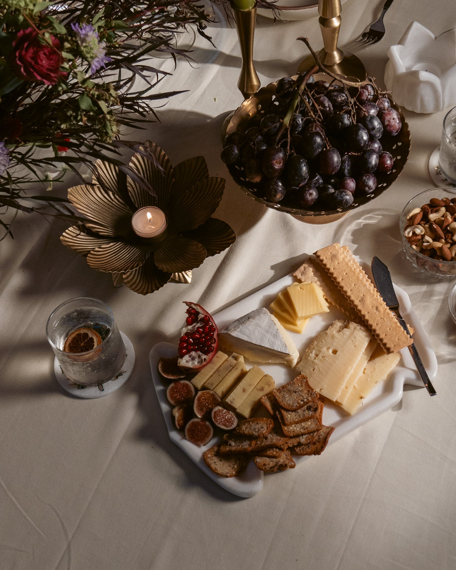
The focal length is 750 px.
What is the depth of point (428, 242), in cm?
98.7
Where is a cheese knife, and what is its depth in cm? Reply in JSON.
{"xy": [394, 306], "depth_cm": 97.8}
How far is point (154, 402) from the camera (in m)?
0.96
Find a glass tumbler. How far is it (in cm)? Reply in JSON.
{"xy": [82, 336], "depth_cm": 94.9}
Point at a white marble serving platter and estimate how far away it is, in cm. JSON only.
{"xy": [284, 375], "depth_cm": 97.1}
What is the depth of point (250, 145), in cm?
95.5
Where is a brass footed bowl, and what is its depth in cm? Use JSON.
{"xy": [317, 215], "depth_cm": 95.2}
